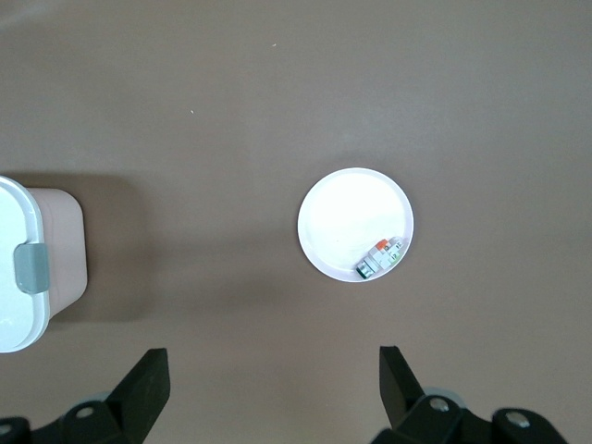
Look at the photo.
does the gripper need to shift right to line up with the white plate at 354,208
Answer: Yep.
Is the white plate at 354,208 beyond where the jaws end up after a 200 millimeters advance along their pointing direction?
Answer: Yep.
